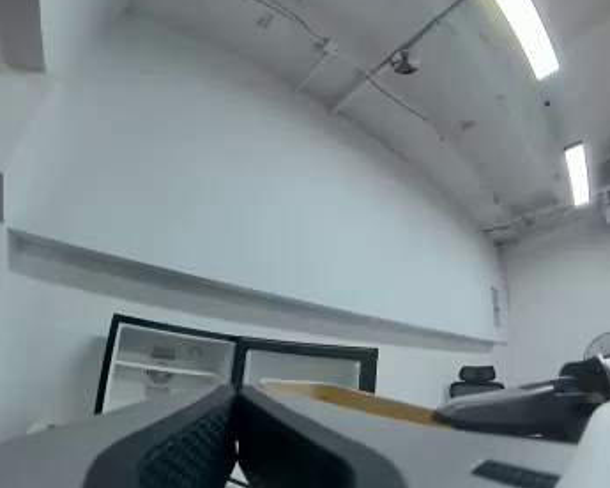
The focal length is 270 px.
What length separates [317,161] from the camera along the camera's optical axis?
6.292ft

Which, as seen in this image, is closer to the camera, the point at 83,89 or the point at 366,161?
the point at 83,89

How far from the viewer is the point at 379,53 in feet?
5.786

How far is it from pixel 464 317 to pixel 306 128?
2609mm

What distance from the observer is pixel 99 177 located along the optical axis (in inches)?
35.98

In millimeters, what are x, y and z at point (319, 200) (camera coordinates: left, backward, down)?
(-97, -1800, -286)

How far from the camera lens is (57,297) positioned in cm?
79.3

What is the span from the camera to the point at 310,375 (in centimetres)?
70.8

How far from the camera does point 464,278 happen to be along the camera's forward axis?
314.8cm

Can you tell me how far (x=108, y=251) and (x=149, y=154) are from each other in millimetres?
528

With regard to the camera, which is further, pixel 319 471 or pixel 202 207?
pixel 202 207

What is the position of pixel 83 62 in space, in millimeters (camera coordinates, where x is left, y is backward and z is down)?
(1107, -963, -1032)

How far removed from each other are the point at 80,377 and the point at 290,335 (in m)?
1.135

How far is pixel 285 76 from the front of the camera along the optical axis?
1.944 metres

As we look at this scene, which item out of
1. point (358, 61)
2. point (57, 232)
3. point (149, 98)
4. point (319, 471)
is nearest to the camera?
point (319, 471)

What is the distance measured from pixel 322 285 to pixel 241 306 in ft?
1.649

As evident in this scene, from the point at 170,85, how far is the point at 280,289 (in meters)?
1.328

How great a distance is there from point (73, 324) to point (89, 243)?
14.74 inches

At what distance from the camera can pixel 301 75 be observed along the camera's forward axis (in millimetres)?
1941

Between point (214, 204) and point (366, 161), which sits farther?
point (366, 161)

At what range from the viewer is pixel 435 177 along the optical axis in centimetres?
309.7

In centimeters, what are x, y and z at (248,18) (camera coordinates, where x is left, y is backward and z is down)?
(28.2, -148.4, -152.2)

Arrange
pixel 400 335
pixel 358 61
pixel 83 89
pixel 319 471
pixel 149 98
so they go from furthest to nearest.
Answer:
pixel 400 335 → pixel 358 61 → pixel 149 98 → pixel 83 89 → pixel 319 471
